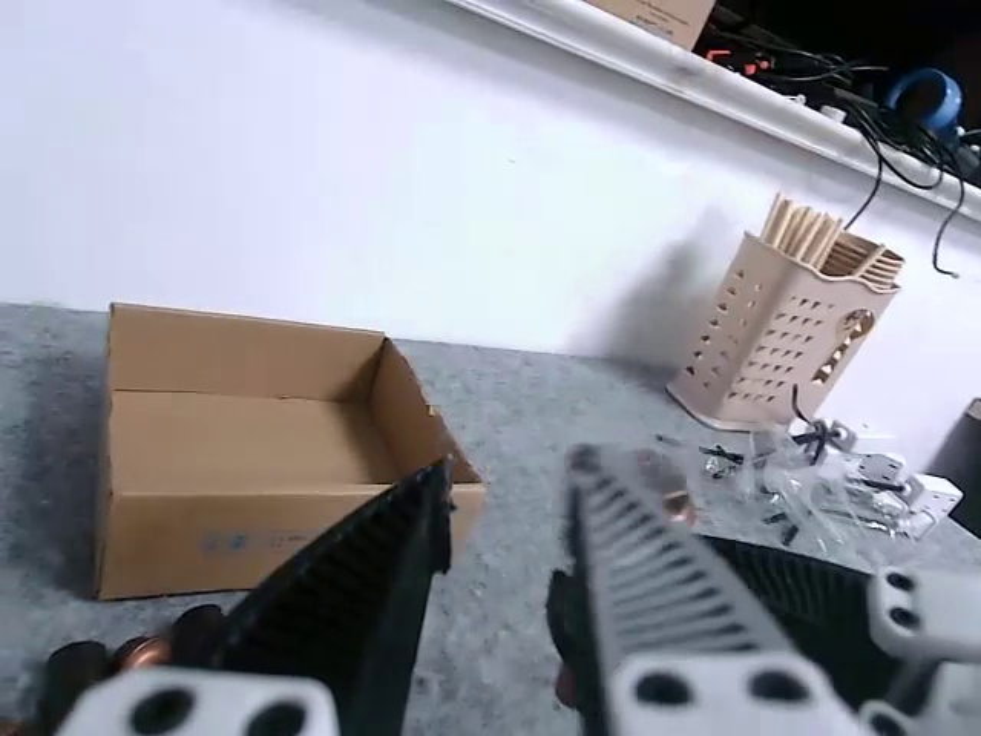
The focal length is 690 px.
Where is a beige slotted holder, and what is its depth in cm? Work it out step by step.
Position in the image: (797, 330)
Edges: (735, 428), (817, 270)
Size in the image = √((817 - 735)² + (428 - 270)²) = 178 px
True size ≈ 15.5 cm
Depth = focal length · true size / size in the image = 690 · 15.5 / 178 = 60.1 cm
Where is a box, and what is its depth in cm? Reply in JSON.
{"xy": [246, 446], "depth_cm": 36.9}
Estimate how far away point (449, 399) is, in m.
0.495
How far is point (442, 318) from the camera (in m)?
0.568
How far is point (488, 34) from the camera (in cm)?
46.6
